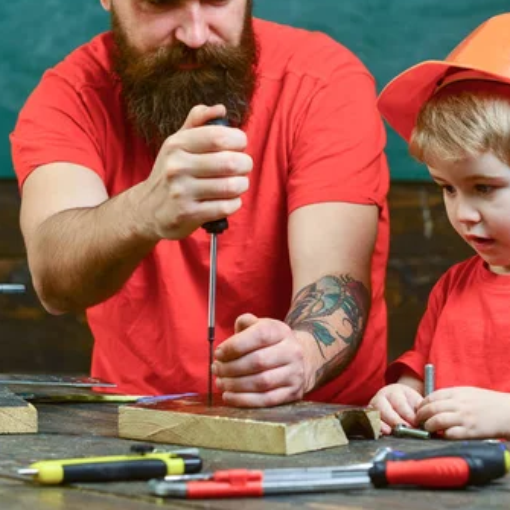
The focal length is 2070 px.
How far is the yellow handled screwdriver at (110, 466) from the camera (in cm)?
165.6
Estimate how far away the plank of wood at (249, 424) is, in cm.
185.4
